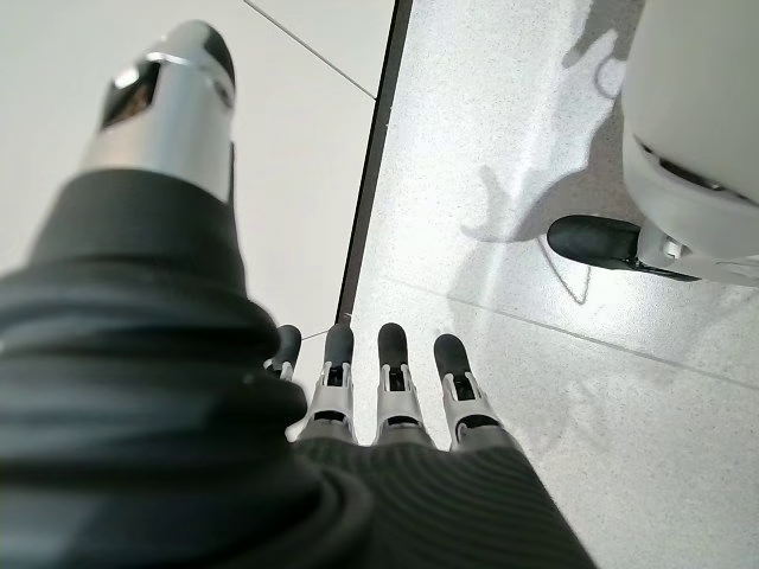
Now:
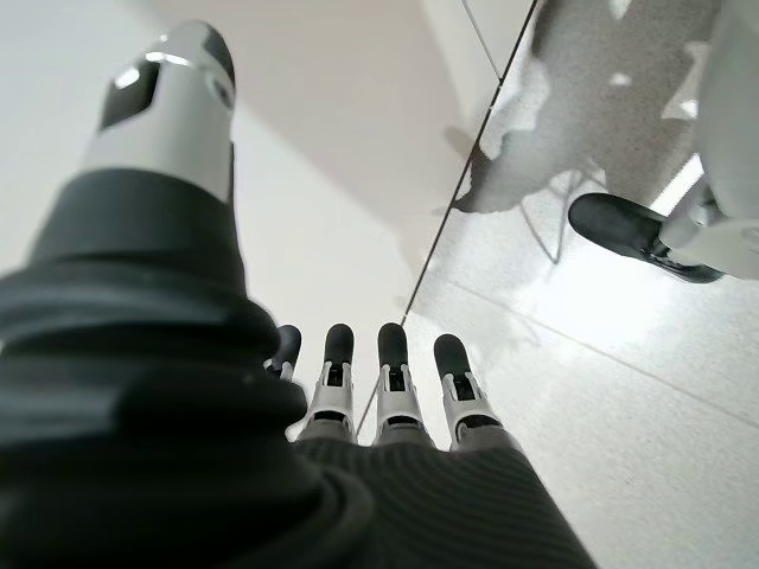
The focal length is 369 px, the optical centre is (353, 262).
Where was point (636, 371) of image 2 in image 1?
[540, 327]
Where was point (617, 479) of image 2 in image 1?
[549, 433]
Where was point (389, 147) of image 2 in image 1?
[259, 150]
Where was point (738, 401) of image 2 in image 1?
[629, 337]
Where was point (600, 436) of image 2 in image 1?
[526, 394]
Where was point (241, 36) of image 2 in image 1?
[82, 67]
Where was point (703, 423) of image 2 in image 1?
[606, 364]
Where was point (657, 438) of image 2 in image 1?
[572, 385]
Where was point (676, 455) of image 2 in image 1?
[592, 399]
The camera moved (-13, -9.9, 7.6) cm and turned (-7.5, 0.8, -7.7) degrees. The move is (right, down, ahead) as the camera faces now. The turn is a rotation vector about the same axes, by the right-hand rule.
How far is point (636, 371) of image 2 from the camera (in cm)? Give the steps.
In image 1: (540, 327)
Lens distortion: too large to triangulate
Depth by eye ≈ 57.0 cm
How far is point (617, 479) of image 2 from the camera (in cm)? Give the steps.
In image 1: (549, 433)
Lens distortion: too large to triangulate
Depth by eye ≈ 59.6 cm
